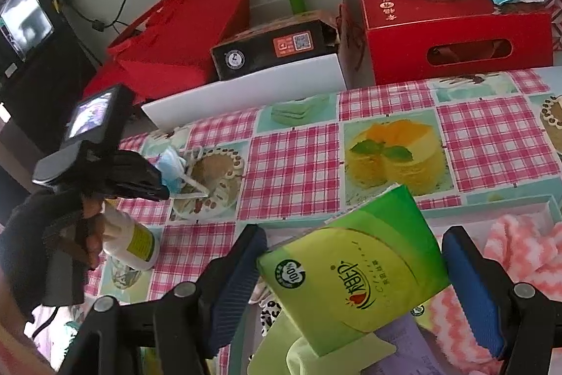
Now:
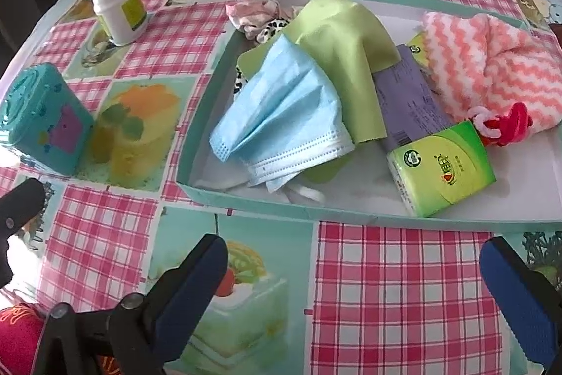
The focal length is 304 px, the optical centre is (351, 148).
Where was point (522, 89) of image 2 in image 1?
hidden
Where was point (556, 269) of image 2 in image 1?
out of view
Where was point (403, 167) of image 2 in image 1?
out of view
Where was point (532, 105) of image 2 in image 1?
hidden
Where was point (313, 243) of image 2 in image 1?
out of view
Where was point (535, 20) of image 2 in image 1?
out of view
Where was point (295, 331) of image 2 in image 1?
out of view
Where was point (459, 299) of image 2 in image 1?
out of view
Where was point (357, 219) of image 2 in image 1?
out of view
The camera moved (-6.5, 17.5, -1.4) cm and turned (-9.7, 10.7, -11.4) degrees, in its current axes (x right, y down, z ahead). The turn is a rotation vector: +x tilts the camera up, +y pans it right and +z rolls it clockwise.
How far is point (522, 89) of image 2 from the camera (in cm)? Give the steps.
In image 1: hidden, so can't triangulate
Estimated depth ≈ 23.5 cm
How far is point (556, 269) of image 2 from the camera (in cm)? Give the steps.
In image 1: out of view, so can't triangulate
Estimated depth ≈ 17.8 cm
